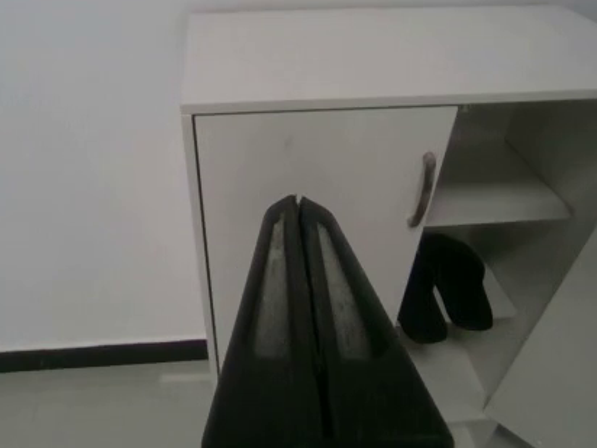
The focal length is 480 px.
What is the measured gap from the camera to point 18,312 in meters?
0.933

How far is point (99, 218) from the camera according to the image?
81.6 cm

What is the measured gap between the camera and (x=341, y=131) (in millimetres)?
453

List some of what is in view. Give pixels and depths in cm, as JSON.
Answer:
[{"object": "bare shelf", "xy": [493, 199], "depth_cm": 68.2}]

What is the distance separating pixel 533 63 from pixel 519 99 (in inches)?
3.34

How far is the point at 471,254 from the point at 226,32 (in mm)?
576

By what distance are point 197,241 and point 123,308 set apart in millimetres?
569

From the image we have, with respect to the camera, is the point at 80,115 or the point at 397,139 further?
the point at 80,115

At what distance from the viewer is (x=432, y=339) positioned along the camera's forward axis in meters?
0.760

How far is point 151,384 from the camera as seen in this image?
1048 mm

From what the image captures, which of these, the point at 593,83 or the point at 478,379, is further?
the point at 478,379

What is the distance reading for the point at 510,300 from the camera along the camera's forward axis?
0.843 meters

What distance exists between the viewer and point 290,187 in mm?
483

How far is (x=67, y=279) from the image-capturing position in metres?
0.896

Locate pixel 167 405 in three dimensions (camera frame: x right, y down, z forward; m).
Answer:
(-0.291, 0.400, 1.020)

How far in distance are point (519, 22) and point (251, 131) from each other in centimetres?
42.4

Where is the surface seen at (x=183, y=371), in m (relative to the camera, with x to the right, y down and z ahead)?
(-0.270, 0.343, 1.078)

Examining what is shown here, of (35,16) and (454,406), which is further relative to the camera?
(454,406)
